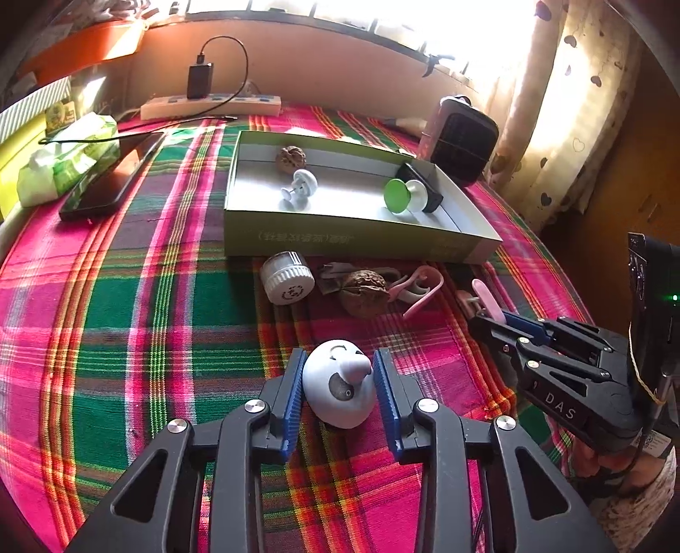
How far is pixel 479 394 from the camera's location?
5.75 inches

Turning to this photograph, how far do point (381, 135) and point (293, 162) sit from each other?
320 millimetres

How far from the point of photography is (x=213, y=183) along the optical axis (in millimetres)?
201

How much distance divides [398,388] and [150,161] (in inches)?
11.92

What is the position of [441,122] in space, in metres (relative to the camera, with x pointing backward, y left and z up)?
(-0.293, -0.141, 0.234)

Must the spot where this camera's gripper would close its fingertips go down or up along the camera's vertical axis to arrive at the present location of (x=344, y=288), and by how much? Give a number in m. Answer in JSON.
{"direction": "up", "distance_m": 0.036}

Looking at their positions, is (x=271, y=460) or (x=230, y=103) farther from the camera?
(x=230, y=103)

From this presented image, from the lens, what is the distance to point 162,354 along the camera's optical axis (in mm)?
108

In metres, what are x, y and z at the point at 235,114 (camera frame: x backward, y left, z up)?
(-0.335, 0.172, 0.287)

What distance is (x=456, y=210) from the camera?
0.270 metres

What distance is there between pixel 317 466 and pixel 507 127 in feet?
2.104

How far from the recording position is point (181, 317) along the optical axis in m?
0.123

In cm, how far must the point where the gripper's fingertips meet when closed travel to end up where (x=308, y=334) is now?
2.3

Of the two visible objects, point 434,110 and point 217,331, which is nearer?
point 217,331

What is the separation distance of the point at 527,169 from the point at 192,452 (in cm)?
100.6

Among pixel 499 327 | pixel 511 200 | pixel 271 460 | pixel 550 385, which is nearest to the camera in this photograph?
pixel 271 460

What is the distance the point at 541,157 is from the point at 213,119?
0.945 metres

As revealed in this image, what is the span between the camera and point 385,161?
0.277 meters

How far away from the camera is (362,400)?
0.103 m

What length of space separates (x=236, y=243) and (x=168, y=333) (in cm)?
6.6

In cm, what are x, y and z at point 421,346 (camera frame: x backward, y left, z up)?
(-15.8, -5.2, -3.6)

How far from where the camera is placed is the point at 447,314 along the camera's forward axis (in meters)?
0.183

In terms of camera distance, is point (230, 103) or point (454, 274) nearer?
point (454, 274)

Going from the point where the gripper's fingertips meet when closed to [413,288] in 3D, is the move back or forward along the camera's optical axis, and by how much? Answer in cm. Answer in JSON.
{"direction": "forward", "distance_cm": 4.0}

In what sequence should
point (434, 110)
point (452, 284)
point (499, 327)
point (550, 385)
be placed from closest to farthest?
point (550, 385) → point (499, 327) → point (452, 284) → point (434, 110)

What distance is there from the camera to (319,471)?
98 mm

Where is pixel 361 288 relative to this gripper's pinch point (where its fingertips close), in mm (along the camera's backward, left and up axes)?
(-11, -11, 35)
